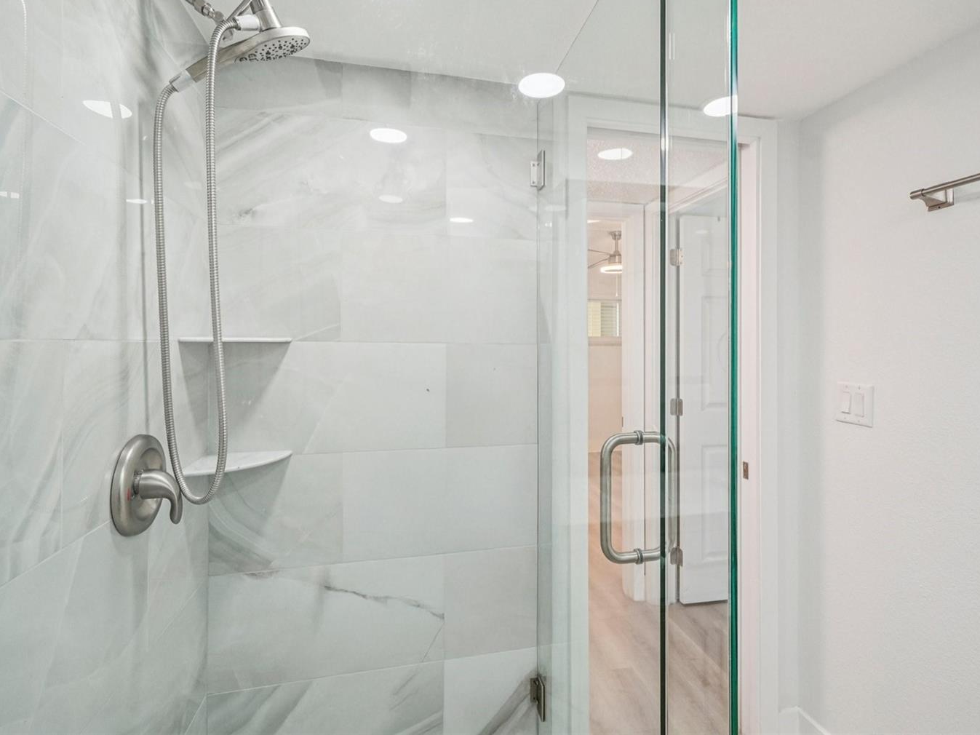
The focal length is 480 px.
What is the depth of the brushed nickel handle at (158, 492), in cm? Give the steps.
Edges: (134, 477), (182, 512)
Actual size ≈ 11.3 cm
Size in the image = √((182 − 134)² + (512 − 477)²) = 59 px
Distance from the camera = focal length × actual size ÷ size in the image = 480 × 11.3 ÷ 59 = 91.9 cm
